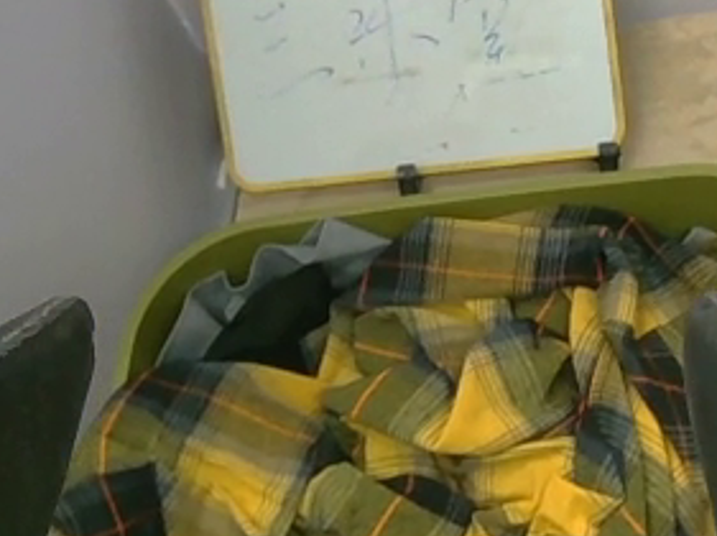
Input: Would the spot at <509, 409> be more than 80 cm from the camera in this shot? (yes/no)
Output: No.
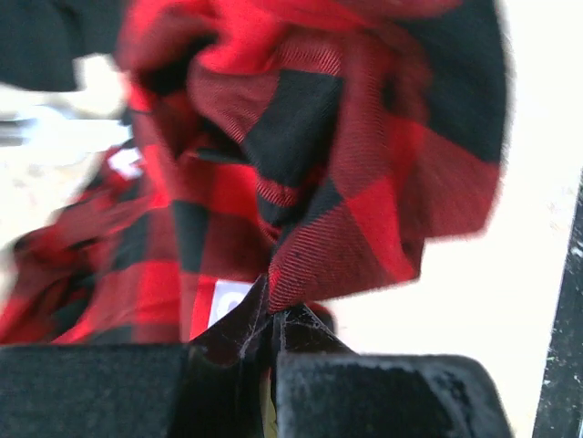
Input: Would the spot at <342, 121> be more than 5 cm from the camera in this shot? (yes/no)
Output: Yes.
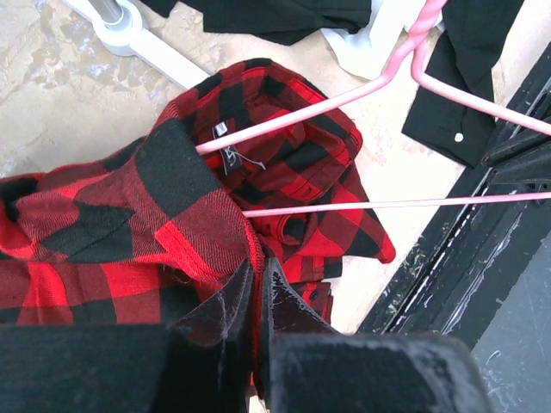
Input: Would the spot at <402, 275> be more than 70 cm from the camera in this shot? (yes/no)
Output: No.
